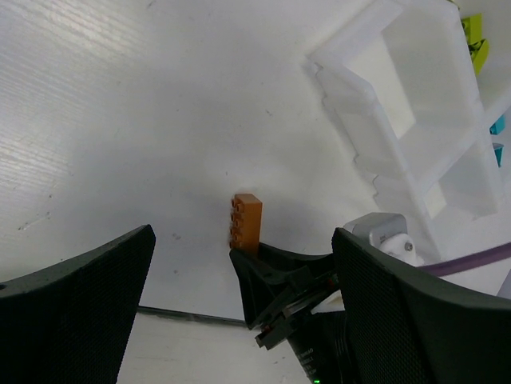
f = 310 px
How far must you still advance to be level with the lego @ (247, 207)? 108mm along the approach axis.
